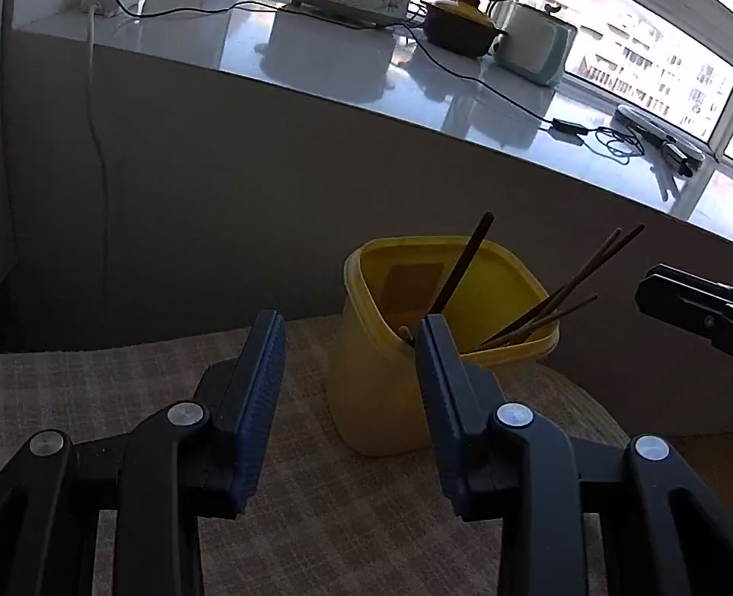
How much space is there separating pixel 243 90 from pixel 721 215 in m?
0.70

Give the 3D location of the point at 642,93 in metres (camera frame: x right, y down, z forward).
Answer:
(0.794, -0.539, 1.069)

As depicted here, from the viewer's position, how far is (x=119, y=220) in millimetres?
463

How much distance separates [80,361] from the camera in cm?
31.6

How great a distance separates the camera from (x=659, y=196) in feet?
1.63

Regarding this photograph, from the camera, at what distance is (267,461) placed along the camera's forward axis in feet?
1.06

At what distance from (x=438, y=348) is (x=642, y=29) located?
1.32 metres

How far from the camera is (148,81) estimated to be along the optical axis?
14.38 inches

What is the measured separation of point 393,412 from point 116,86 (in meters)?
0.38

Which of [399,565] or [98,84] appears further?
[98,84]

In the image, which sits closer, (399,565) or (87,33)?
(399,565)

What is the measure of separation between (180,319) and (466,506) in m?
0.54

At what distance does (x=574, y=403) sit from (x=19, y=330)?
76.4cm

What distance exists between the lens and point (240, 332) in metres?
0.40

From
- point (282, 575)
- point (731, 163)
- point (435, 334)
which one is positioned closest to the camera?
point (435, 334)

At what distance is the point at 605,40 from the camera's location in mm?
981

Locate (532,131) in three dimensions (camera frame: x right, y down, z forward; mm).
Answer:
(203, -194, 514)

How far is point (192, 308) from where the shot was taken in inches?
21.24

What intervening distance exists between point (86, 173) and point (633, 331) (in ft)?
2.31

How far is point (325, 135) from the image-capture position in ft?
1.32

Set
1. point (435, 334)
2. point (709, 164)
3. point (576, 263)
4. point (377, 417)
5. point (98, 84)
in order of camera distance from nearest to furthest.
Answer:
point (435, 334)
point (377, 417)
point (98, 84)
point (576, 263)
point (709, 164)

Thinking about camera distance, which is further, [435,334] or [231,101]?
[231,101]

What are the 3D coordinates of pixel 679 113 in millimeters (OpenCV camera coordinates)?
(953, -503, 1099)
